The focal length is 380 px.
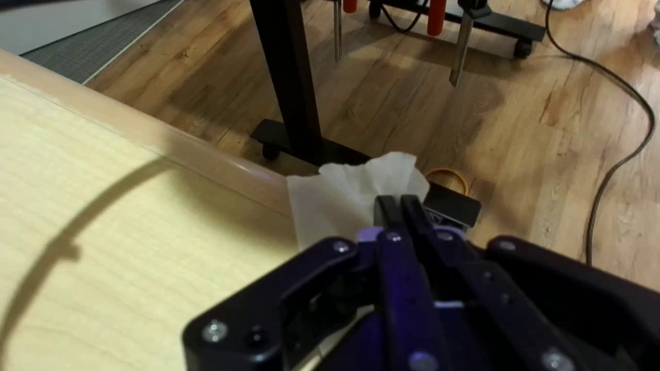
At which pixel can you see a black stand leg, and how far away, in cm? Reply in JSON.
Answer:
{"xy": [288, 72], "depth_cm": 79.3}

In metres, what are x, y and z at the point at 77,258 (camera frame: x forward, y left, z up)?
(0.185, 0.125, -0.035)

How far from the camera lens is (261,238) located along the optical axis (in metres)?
0.184

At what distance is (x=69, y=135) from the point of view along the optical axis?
0.227 meters

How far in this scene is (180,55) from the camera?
144.3 centimetres

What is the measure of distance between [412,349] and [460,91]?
1295 millimetres

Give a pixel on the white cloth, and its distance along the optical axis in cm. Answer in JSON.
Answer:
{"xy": [330, 206], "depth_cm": 17.9}

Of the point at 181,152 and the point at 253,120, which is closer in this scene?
the point at 181,152

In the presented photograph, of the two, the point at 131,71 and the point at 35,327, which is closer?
the point at 35,327

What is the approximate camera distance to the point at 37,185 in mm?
210

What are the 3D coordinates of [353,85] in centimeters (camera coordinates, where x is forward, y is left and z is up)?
(129.8, -7.4, 34.6)

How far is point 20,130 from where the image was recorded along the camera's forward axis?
0.233 metres

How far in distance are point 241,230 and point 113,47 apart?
1643 mm

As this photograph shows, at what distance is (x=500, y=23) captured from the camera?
129.5cm

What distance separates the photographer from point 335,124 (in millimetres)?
1215

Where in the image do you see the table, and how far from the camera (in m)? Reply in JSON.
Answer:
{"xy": [102, 232], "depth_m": 0.192}

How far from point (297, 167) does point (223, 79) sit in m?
0.502

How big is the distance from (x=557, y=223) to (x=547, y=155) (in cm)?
21.8

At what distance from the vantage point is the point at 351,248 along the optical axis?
12.2 centimetres

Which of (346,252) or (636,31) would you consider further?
(636,31)
